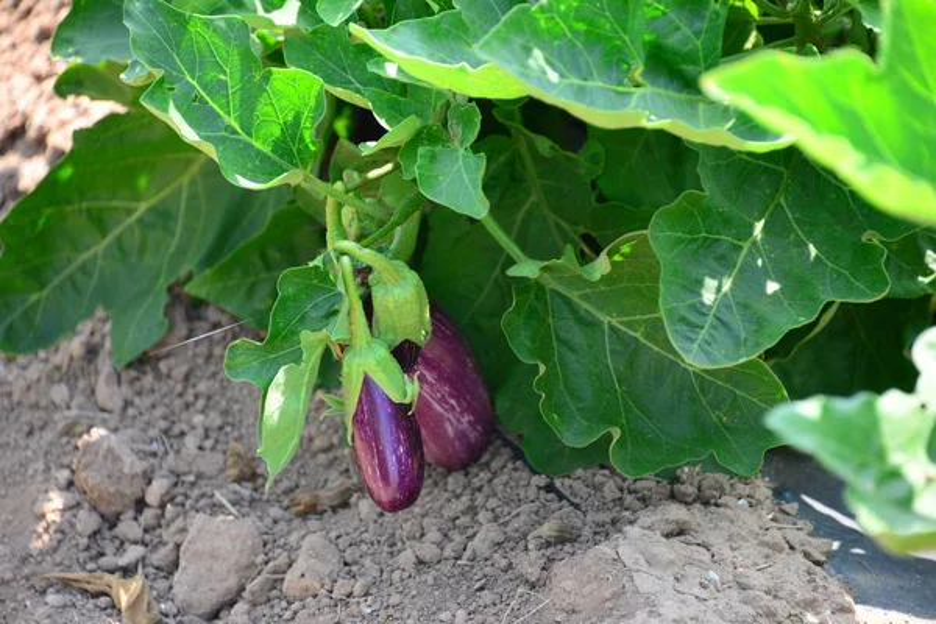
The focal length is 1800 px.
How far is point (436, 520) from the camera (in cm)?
121.4
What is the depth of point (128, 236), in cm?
139.5
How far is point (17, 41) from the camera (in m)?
1.524
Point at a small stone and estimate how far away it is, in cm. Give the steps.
Pixel: (216, 563)
Edge pixels: (186, 612), (242, 520)
Apparent size = √((242 - 186)² + (612 - 520)²) = 108 px
True size ≈ 7.1 cm
Distance = focal length · true size / apparent size = 1800 · 7.1 / 108 = 118.3 cm
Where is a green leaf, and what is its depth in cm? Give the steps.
Pixel: (632, 370)
Edge pixels: (520, 286), (760, 460)
Apparent size = √((760 - 520)² + (460 - 286)²) = 296 px
True size ≈ 19.2 cm
Distance = focal length · true size / apparent size = 1800 · 19.2 / 296 = 116.8 cm
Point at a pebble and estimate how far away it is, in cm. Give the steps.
Pixel: (109, 473)
Edge pixels: (92, 429), (124, 510)
Apparent size = √((124 - 92)² + (510 - 429)²) = 87 px
True size ≈ 6.1 cm
Distance = focal length · true size / apparent size = 1800 · 6.1 / 87 = 126.2 cm
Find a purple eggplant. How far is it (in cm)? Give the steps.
Pixel: (451, 397)
Edge pixels: (434, 303), (460, 468)
Apparent size = √((460 - 434)² + (468 - 303)²) = 167 px
True size ≈ 11.3 cm
Distance = focal length · true size / apparent size = 1800 · 11.3 / 167 = 121.8 cm
